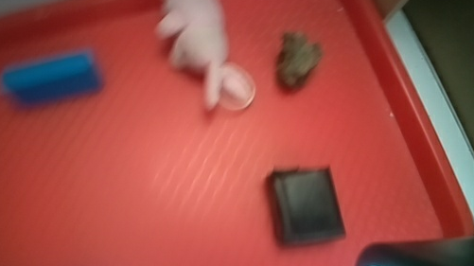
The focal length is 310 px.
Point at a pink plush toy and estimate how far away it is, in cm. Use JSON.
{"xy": [193, 18], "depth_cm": 24.4}
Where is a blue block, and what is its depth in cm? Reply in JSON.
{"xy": [57, 69], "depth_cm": 21.9}
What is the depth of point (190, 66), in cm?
25.0
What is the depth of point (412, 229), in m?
0.250
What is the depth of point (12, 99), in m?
0.229
